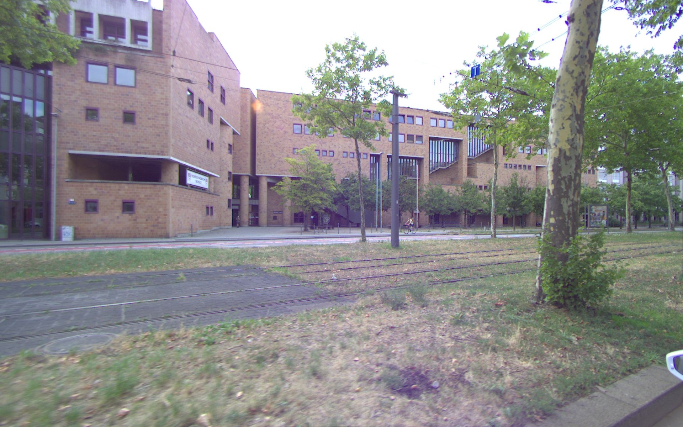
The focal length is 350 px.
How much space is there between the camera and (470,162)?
6857 cm

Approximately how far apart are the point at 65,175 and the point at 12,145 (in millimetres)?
3466

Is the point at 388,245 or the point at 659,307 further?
the point at 388,245

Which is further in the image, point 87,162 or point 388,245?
point 87,162

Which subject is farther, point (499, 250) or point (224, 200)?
point (224, 200)

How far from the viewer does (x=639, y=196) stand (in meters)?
59.7

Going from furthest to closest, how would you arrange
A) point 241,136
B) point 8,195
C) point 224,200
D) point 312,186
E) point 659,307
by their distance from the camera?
point 241,136
point 224,200
point 312,186
point 8,195
point 659,307

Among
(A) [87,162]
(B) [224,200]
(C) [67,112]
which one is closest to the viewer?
(C) [67,112]

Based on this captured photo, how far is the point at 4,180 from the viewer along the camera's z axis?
24.0 meters

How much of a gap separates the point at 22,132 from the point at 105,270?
23.4m

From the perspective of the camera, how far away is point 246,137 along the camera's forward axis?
53.6 meters

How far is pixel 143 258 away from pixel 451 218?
214 feet

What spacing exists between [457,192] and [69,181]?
53.0 meters

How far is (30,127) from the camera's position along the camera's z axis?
24891 mm

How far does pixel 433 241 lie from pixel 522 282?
11.0m

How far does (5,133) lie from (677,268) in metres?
35.3

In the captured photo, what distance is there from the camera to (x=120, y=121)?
26.7 m

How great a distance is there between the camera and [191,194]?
32.5 metres

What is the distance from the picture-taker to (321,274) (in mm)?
8923

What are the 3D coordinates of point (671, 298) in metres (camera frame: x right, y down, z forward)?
(5.02, 1.22, 5.37)

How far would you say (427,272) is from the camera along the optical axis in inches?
361

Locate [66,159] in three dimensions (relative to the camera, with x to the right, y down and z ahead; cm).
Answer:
(-2036, -396, 2569)

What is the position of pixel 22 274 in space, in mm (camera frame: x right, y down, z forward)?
(-7789, 1361, 8488)
